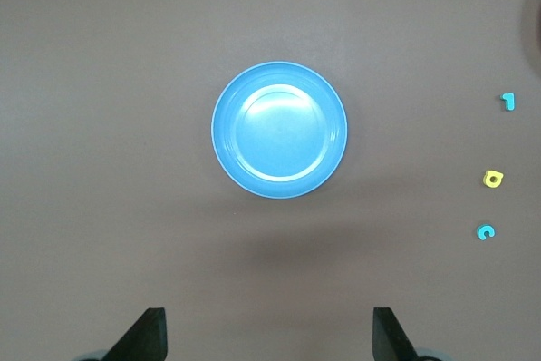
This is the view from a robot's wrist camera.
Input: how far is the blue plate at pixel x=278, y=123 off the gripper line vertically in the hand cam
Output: 0.118 metres up
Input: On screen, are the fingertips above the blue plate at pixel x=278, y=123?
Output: no
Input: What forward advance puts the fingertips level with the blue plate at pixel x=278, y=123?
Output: 0.375 metres
